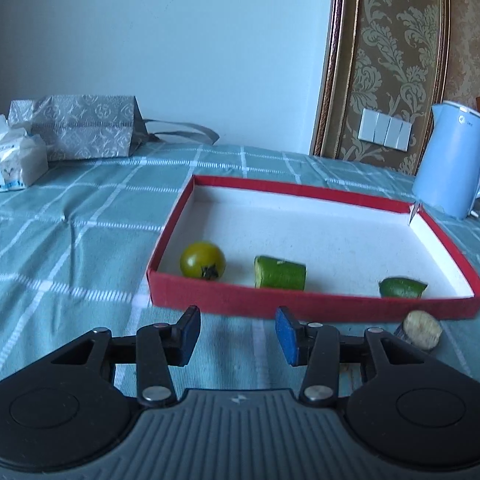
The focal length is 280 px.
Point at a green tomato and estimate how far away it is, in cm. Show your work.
Pixel: (203, 259)
Edge pixels: (180, 257), (225, 262)
Span in pixels = sqrt((225 - 180)**2 + (262 - 257)**2) = 45 px
True span ~ 3.4 cm
Distance from the camera = focal length * true span / span in pixels = 280 * 3.4 / 45 = 21.2 cm
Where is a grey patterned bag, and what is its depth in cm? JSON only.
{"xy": [78, 127], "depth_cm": 42.0}
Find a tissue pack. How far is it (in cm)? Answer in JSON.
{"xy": [12, 167], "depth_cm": 30.9}
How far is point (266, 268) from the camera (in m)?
0.190
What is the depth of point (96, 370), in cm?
6.6
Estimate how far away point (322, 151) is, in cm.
67.9
